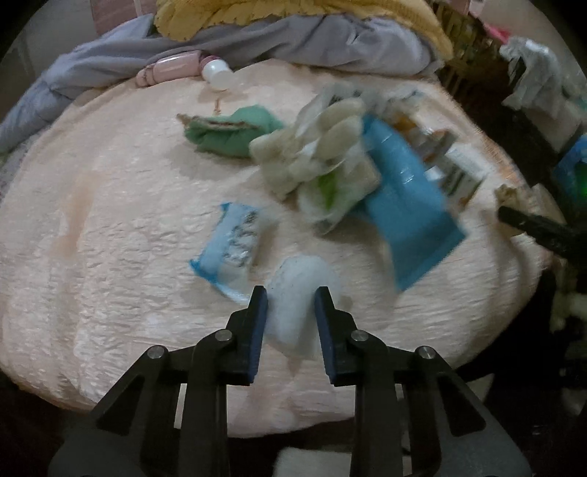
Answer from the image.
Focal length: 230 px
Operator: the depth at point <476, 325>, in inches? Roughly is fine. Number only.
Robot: 6
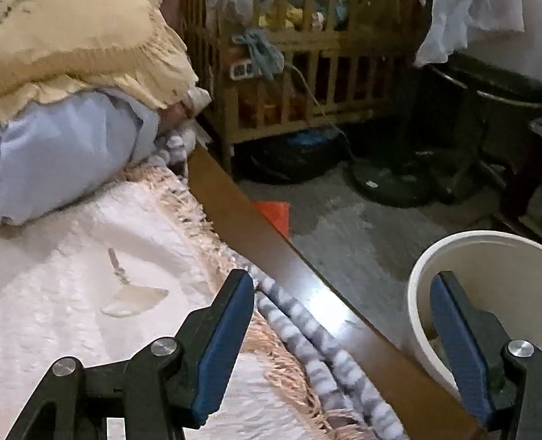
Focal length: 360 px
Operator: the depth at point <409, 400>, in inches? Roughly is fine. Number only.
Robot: 10
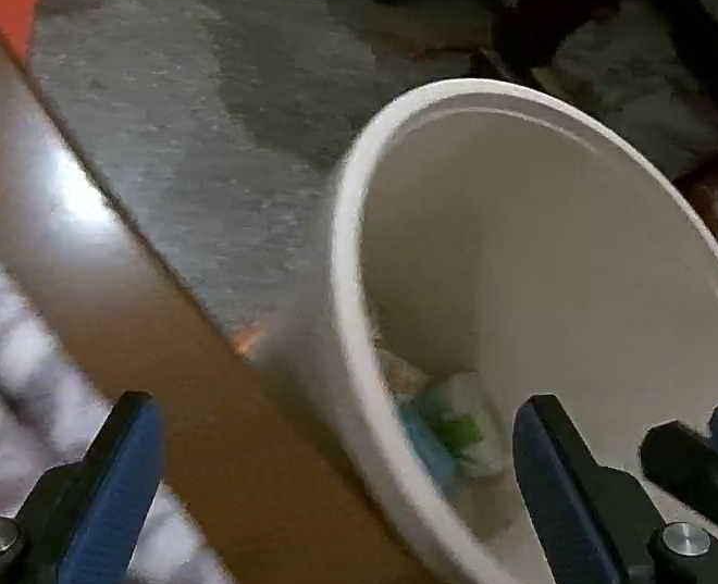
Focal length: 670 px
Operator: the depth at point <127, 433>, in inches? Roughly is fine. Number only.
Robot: 4
